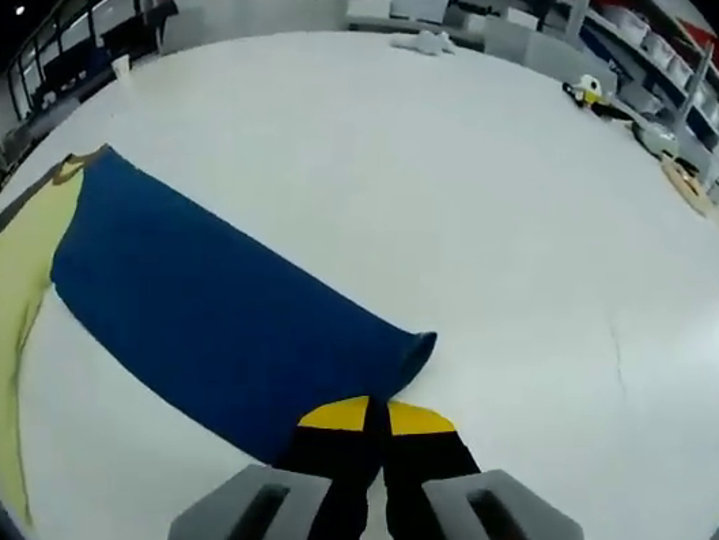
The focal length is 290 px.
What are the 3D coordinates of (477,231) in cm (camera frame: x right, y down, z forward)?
(8.1, -2.6, 18.5)

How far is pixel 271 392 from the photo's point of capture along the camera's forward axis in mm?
118

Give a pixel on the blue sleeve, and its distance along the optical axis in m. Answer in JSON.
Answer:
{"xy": [214, 316], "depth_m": 0.137}

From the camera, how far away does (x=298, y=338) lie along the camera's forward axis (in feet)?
0.439

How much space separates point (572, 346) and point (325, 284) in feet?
0.511

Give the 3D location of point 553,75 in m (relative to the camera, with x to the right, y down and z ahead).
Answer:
(0.666, -0.681, 0.657)

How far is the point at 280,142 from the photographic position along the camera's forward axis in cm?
23.7

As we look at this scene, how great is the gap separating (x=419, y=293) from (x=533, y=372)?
8.0 cm

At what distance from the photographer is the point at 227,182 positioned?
7.98 inches

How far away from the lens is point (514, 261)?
6.80 inches

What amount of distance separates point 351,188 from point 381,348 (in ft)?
0.394

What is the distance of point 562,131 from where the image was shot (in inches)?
12.97

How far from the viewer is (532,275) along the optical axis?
0.549 ft

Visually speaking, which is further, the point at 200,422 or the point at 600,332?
the point at 600,332

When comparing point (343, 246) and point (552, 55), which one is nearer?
point (343, 246)

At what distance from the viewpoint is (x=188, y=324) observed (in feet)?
0.437

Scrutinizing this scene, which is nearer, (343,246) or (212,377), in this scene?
(212,377)

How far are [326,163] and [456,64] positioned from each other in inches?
19.24
